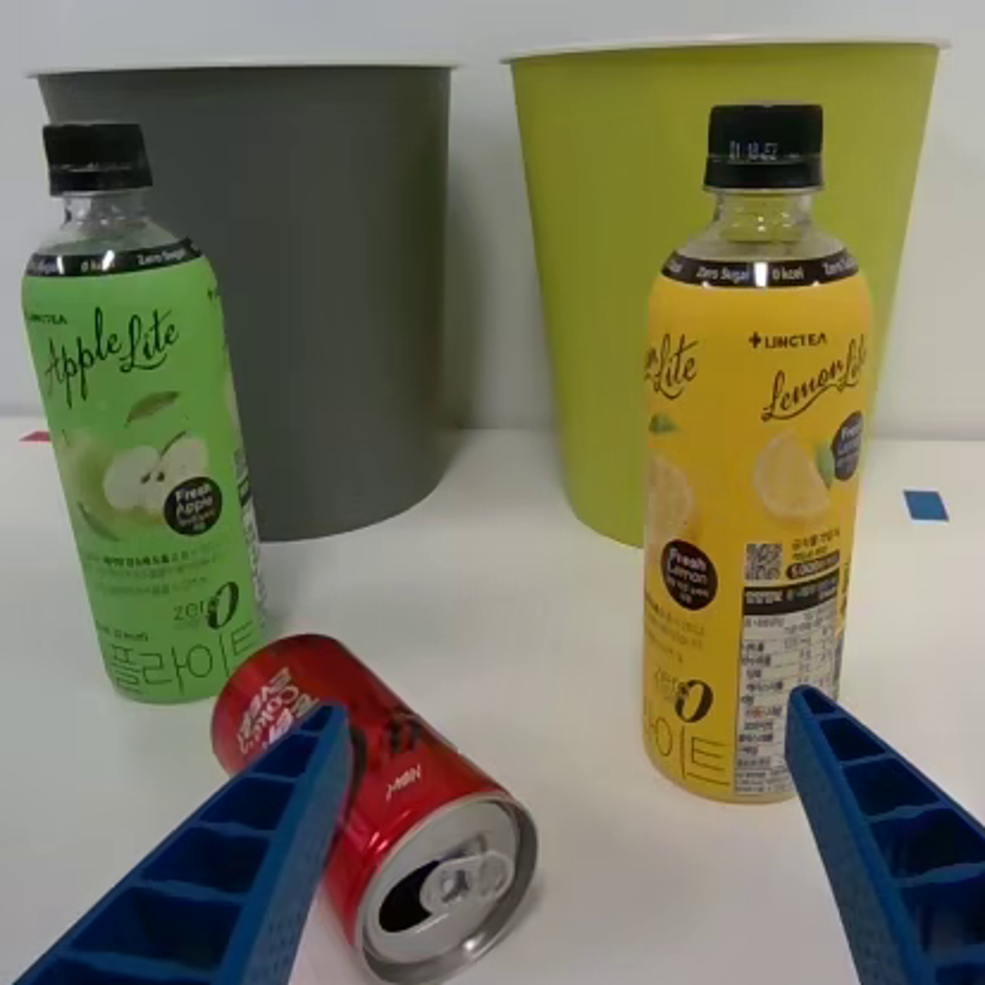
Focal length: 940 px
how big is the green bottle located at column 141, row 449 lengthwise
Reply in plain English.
The length of the green bottle located at column 141, row 449 is about 20.4 cm.
